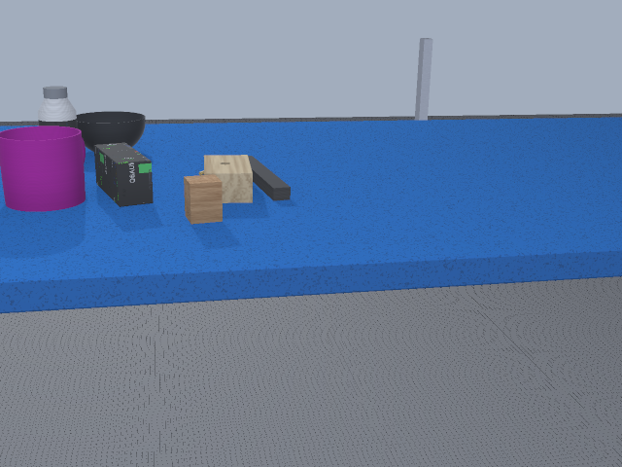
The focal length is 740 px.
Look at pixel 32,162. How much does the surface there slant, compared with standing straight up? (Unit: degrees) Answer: 0
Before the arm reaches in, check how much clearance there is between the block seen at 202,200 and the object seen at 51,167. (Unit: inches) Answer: 5.0
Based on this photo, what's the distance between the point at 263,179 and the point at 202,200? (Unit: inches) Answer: 5.5
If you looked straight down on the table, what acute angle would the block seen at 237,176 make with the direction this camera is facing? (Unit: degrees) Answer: 8
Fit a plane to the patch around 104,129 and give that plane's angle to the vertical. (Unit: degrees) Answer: 6
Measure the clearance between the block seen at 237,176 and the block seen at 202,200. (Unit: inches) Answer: 1.5
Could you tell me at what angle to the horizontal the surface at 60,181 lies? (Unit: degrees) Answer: 89
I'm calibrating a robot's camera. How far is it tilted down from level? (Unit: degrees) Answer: 18
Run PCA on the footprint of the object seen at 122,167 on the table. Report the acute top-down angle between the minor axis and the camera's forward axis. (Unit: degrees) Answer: 62
